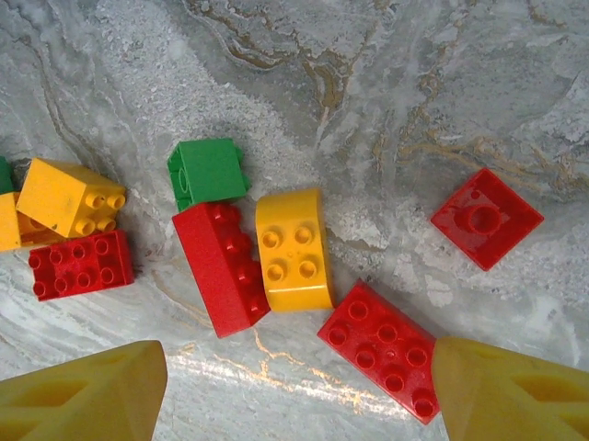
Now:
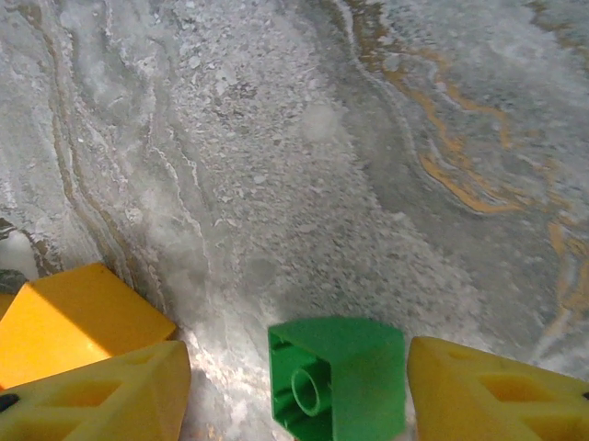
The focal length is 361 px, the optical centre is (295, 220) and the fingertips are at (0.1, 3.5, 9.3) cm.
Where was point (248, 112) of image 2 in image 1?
[141, 55]
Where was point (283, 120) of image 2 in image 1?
[159, 54]
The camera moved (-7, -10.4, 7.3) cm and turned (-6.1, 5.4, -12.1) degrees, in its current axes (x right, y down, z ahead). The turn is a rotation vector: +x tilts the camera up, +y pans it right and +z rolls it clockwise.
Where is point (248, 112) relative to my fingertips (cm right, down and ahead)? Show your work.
In image 1: (141, 55)
Lens distortion: small
Without the rotation = (141, 55) rotated by (6.1, -5.4, 12.1) degrees = (135, -39)
Parallax in y = -39 - 112 = -151 px
Pixels from centre = -39 - 220 = -259 px
Depth = (focal length × move down - pixels from centre × move ahead) / parallax = (361 × (-10.4) - (-259) × 7.3) / (-151) = (-3754.4 - (-1890.7)) / (-151) = -1863.7 / (-151) = 12.3 cm
Right of the camera = (x - centre x) × depth / focal length = (248 - 295) × 12.3 / 361 = -1.6 cm
Down from the camera = (y - centre y) × depth / focal length = (112 - 220) × 12.3 / 361 = -3.7 cm
From the fingertips = (right, down, depth) - fingertips = (-1.6, -3.7, 12.3) - (0.1, 3.5, 9.3) = (-1.7, -7.2, 3.0) cm
If I closed now, would that point be between the fingertips? no
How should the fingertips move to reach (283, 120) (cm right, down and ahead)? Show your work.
In image 1: (159, 54)
Lens distortion: small
Without the rotation = (159, 54) rotated by (6.1, -5.4, 12.1) degrees = (155, -34)
Parallax in y = -34 - 120 = -154 px
Pixels from centre = -34 - 220 = -254 px
Depth = (focal length × move down - pixels from centre × move ahead) / parallax = (361 × (-10.4) - (-254) × 7.3) / (-154) = (-3754.4 - (-1854.2)) / (-154) = -1900.2 / (-154) = 12.3 cm
Right of the camera = (x - centre x) × depth / focal length = (283 - 295) × 12.3 / 361 = -0.4 cm
Down from the camera = (y - centre y) × depth / focal length = (120 - 220) × 12.3 / 361 = -3.4 cm
From the fingertips = (right, down, depth) - fingertips = (-0.4, -3.4, 12.3) - (0.1, 3.5, 9.3) = (-0.5, -6.9, 3.0) cm
If I closed now, would that point be between the fingertips? no
